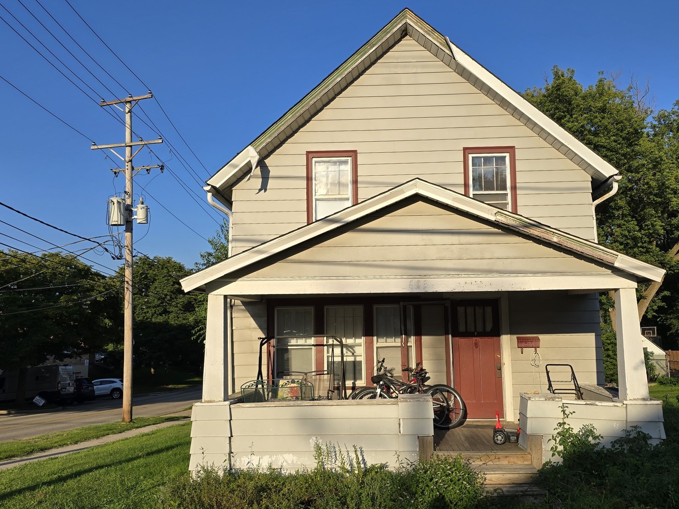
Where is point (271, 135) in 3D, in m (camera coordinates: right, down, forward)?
(-1.26, -2.22, 11.19)

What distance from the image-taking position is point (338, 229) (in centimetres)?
892

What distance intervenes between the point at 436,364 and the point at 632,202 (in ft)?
85.2

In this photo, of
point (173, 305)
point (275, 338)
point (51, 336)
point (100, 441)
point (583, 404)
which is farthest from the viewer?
point (173, 305)

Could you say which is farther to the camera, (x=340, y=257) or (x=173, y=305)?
(x=173, y=305)

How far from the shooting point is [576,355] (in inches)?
430

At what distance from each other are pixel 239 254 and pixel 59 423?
731 inches

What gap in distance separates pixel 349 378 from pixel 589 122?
2513 cm

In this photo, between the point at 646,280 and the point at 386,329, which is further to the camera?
the point at 386,329

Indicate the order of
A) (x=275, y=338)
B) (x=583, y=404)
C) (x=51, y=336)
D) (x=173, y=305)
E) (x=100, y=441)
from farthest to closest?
(x=173, y=305), (x=51, y=336), (x=100, y=441), (x=275, y=338), (x=583, y=404)

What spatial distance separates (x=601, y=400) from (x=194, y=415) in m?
5.69

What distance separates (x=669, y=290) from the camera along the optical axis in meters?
40.0

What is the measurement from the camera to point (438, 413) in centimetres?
1002

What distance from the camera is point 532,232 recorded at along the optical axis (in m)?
8.55

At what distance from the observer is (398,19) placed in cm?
1129

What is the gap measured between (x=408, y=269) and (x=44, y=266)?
32505 mm

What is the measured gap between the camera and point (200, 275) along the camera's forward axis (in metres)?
8.54

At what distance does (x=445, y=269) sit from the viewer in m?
8.72

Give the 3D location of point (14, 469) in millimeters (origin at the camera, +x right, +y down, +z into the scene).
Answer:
(-6090, 4035, 11450)

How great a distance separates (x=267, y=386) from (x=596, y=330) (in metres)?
6.09

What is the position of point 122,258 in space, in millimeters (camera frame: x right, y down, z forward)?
(-7735, 149, 21664)

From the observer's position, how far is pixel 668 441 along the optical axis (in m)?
7.96
